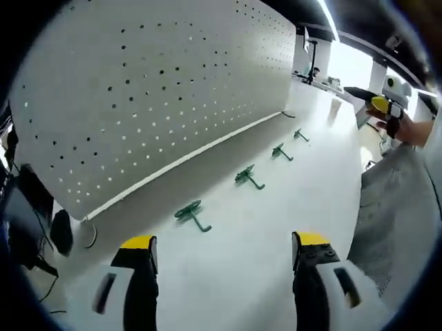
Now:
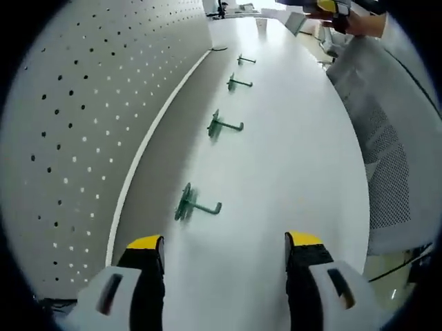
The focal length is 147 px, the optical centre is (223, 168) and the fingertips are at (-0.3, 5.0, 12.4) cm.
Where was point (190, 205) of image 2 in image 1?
[190, 214]
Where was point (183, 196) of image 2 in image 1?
[190, 205]
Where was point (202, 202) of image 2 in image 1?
[200, 218]
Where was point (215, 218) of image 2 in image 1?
[202, 234]
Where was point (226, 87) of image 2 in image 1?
[271, 152]
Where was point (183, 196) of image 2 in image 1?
[189, 206]
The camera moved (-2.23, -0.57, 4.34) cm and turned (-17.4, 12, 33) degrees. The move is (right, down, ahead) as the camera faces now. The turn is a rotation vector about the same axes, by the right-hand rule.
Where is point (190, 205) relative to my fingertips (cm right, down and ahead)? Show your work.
Same point in image 1: (190, 214)
Lens distortion: too large to triangulate
Depth ~ 16.3 cm
Right of the camera ~ -3.8 cm
Down from the camera ~ 4.2 cm
From the fingertips = (right, down, depth) - fingertips = (-3.8, 4.2, 16.3) - (-0.3, 5.0, 12.4) = (-3.5, -0.8, 3.9) cm
Between the fingers? no
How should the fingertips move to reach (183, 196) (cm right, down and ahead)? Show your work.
Same point in image 1: (190, 205)
Lens distortion: too large to triangulate
Depth ~ 15.4 cm
Right of the camera ~ -4.4 cm
Down from the camera ~ 3.0 cm
From the fingertips = (right, down, depth) - fingertips = (-4.4, 3.0, 15.4) - (-0.3, 5.0, 12.4) = (-4.1, -2.0, 3.0) cm
Between the fingers? no
